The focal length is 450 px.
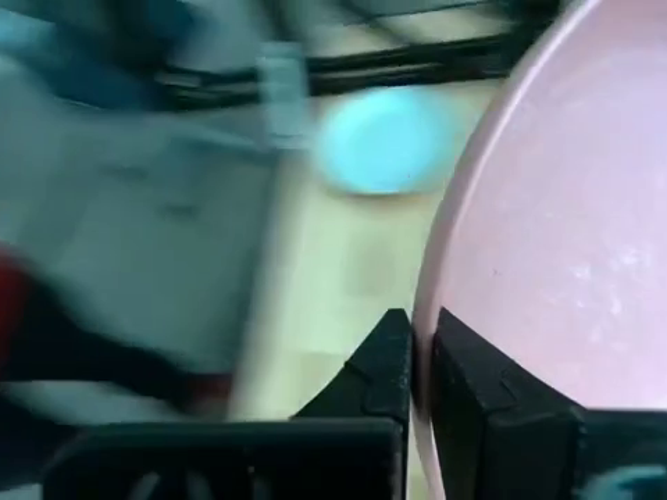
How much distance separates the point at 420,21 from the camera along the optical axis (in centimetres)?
77.0

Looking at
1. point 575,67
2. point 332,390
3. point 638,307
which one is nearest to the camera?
point 332,390

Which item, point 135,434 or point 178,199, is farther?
point 178,199

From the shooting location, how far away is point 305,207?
0.635 m

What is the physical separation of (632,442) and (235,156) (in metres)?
1.931

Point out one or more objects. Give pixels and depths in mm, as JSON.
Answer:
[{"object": "plate", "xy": [644, 236], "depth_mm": 151}]

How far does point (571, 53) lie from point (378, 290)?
0.431 m

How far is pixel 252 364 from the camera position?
1.750 feet

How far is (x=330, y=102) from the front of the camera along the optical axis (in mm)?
735

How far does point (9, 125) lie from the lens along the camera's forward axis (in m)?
2.421

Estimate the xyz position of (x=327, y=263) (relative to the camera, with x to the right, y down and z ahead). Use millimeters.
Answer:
(-7, 17, 577)

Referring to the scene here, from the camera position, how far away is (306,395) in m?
0.497

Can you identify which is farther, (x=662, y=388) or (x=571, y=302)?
(x=662, y=388)

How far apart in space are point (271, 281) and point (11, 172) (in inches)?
85.80

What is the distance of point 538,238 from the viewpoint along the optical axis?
0.436ft

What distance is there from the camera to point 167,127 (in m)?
2.073

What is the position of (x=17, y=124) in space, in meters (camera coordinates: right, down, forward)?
(-1.584, -0.632, 2.407)

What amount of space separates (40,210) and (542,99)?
230.0 cm
